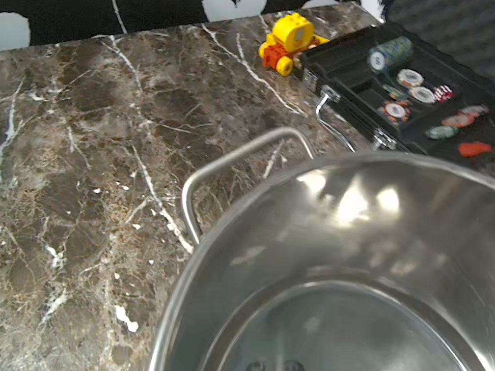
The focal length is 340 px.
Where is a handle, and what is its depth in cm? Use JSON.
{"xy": [330, 95], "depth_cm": 49.3}
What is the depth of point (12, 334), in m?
0.298
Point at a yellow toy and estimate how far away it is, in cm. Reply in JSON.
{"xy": [293, 36], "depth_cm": 53.6}
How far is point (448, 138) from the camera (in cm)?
47.0
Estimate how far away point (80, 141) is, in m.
0.440
